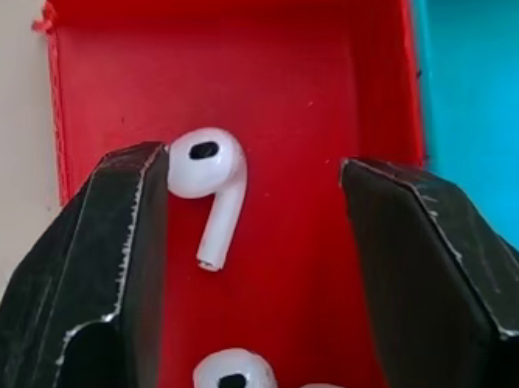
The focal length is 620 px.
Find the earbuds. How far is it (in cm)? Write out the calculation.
Position in the image: (207, 187)
Edges: (207, 128), (207, 269)
Apparent size = 269 - 128 = 141 px
Actual size ≈ 3.1 cm
Distance from the camera = focal length × actual size / apparent size = 620 × 3.1 / 141 = 13.6 cm
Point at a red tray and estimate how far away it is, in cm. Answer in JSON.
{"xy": [299, 69], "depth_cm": 14.7}
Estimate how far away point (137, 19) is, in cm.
14.5
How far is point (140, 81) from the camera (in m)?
0.144
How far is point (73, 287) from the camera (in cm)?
6.3
